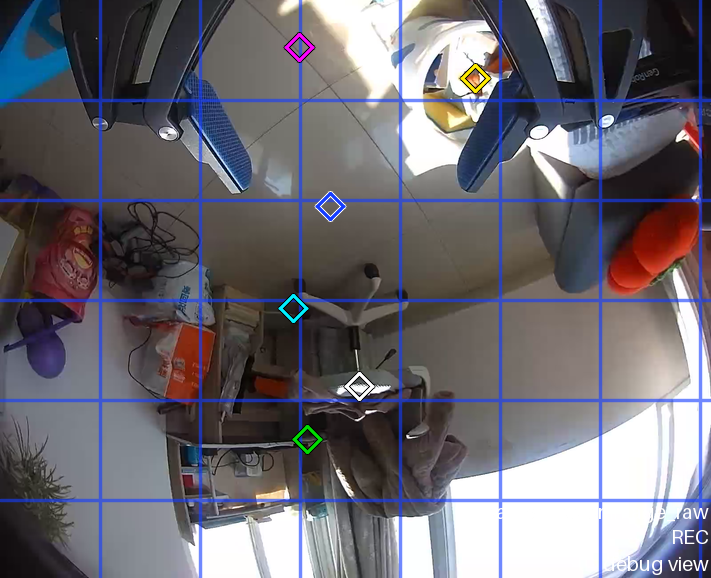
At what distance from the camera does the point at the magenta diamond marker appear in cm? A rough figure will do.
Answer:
Roughly 40 centimetres
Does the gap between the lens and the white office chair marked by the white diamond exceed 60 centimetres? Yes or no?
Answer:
Yes
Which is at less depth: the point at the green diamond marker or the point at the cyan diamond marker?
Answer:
The point at the green diamond marker
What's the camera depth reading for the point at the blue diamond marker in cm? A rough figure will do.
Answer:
Roughly 80 centimetres
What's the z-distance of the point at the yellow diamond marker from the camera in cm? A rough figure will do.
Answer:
Roughly 24 centimetres
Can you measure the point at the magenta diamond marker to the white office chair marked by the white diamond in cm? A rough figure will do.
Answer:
Roughly 92 centimetres
